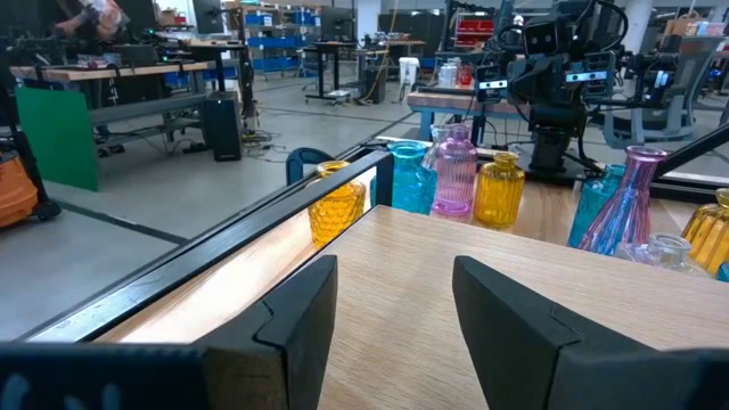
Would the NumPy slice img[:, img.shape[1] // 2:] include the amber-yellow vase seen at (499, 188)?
Yes
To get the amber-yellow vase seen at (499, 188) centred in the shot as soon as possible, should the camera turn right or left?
Right
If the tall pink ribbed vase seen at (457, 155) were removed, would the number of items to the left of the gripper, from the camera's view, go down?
No
